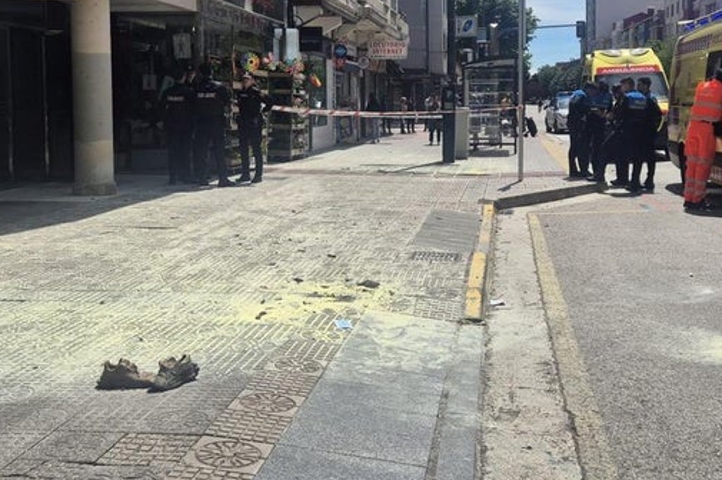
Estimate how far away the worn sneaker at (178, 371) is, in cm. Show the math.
Edge pixels: (152, 378), (200, 367)
True size parallel to the image plane ≈ 25.5 cm
Size in the image = √((200 − 152)² + (378 − 367)²) = 49 px
Focal length ≈ 810 px
Distance from the camera = focal length × true size ÷ size in the image = 810 × 25.5 ÷ 49 = 421.5 cm
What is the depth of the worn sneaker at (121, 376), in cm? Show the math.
Edge pixels: (97, 379), (153, 377)
True size parallel to the image plane ≈ 28.8 cm
Size in the image = √((153 − 97)² + (379 − 377)²) = 56 px
Distance from the camera = focal length × true size ÷ size in the image = 810 × 28.8 ÷ 56 = 416.6 cm
